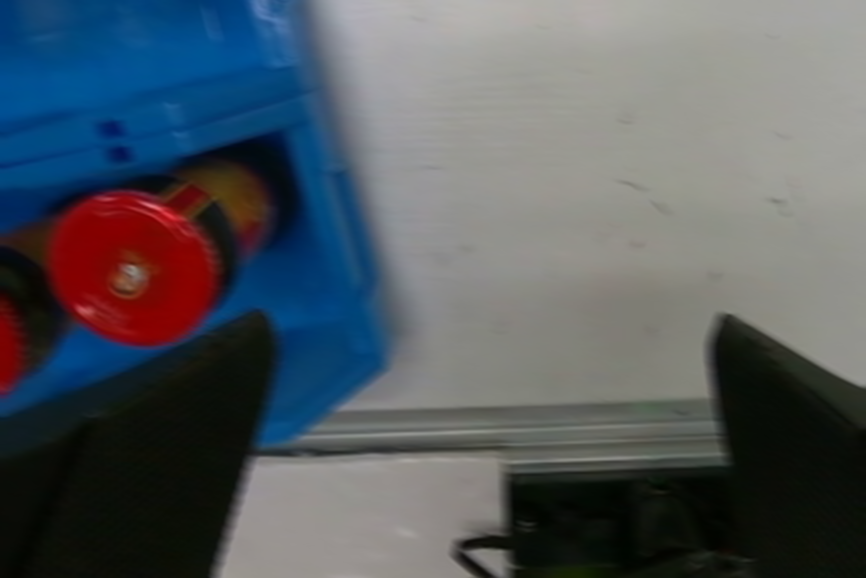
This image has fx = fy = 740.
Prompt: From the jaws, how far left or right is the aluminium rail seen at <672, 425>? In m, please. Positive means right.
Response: +0.103

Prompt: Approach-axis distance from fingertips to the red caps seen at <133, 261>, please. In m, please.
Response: 0.096

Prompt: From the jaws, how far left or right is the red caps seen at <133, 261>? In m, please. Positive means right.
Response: -0.149

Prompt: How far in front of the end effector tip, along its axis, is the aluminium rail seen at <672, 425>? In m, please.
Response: 0.131

